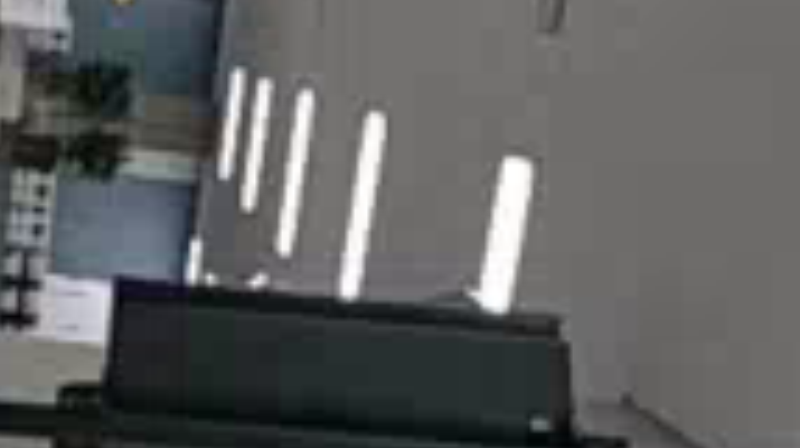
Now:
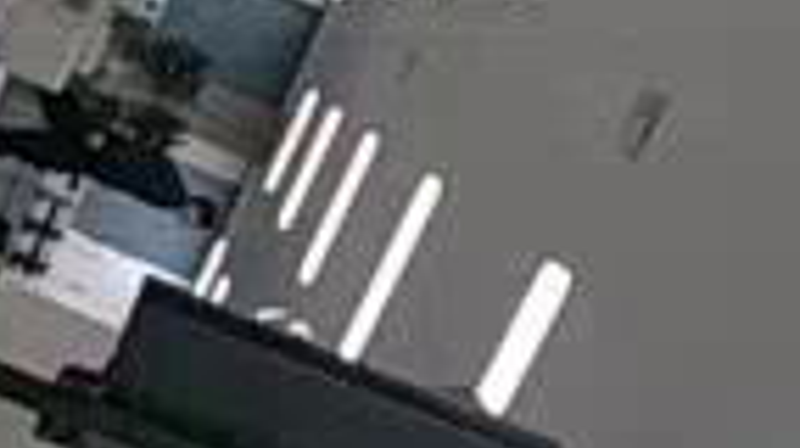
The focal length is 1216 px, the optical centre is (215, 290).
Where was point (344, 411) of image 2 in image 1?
[342, 348]
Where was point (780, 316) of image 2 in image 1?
[737, 136]
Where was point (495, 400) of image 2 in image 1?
[493, 300]
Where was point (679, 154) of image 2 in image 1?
[597, 15]
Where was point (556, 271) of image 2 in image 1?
[516, 164]
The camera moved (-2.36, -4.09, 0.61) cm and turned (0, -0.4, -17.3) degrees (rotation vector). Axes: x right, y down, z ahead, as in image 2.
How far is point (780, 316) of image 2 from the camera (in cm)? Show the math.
Match in image 1: (737, 136)
Lens distortion: small
With the camera's turn undone = (737, 136) rotated by (0, 0.4, 17.3) degrees = (769, 299)
Parallax in y = 299 - 316 = -17 px
Pixels from centre = 299 - 290 = 9 px
Depth = (focal length × move down - pixels from centre × move ahead) / parallax = (1216 × (-4.09) - 9 × 0.61) / (-17) = (-4973.44 - 5.49) / (-17) = -4978.93 / (-17) = 292.9 cm
